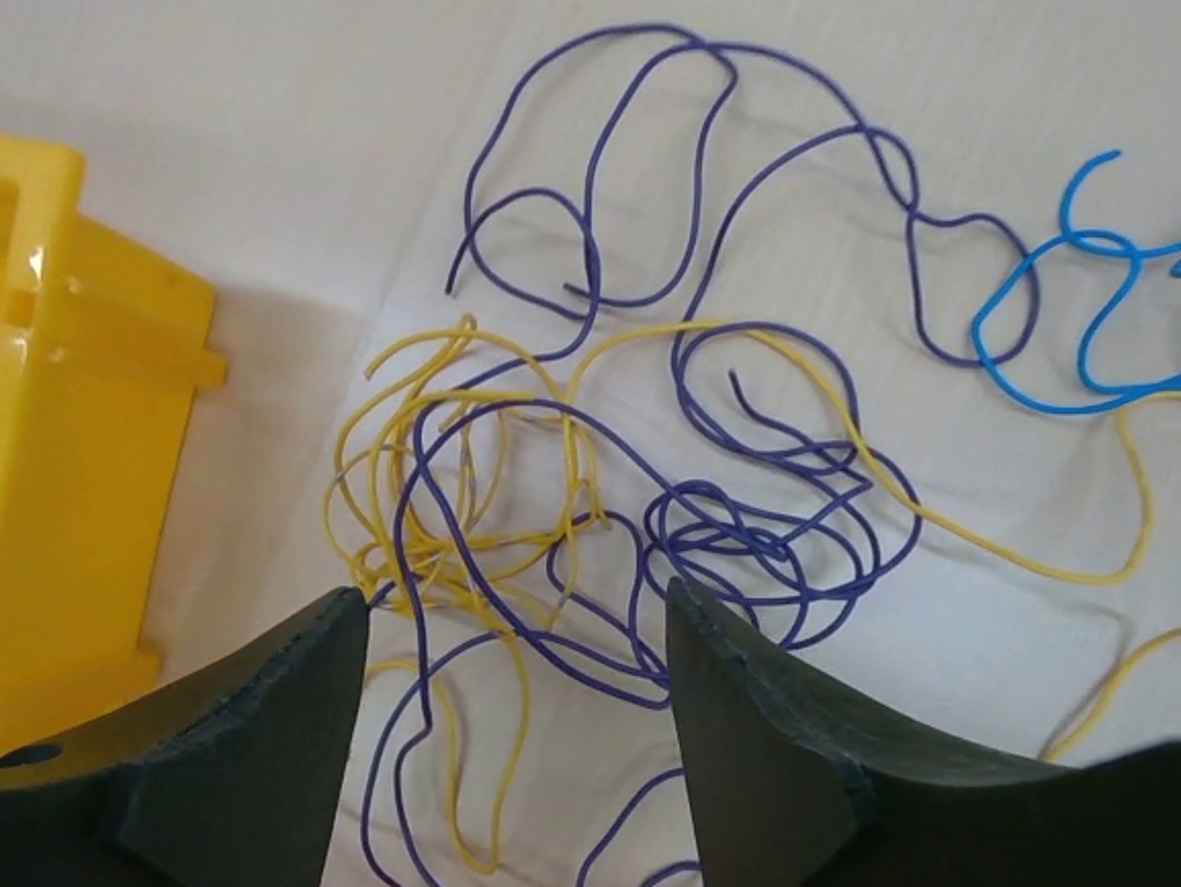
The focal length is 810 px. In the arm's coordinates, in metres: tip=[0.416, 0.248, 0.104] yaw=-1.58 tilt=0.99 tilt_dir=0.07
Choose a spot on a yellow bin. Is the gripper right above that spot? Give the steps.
Yellow bin: pixel (50, 359)
Going straight down, the gripper lands at: (557, 596)
Error right in the image ≈ -0.099 m
Error up in the image ≈ 0.051 m
Image right, in the arm's axes = (cos(yaw), sin(yaw)) = (cos(-1.58), sin(-1.58)) = (-0.009, -1.000)
Image up, in the arm's axes = (-sin(yaw), cos(yaw)) = (1.000, -0.009)
Move = error right × image right + error up × image up = -0.099 × (-0.009, -1.000) + 0.051 × (1.000, -0.009) = (0.052, 0.099) m
Goal = tip + move = (0.416, 0.248) + (0.052, 0.099) = (0.468, 0.347) m
Length of the move = √(0.052² + 0.099²) = 0.112 m
Lined up (within 0.02 m)? 0.112 ≥ 0.02, so no
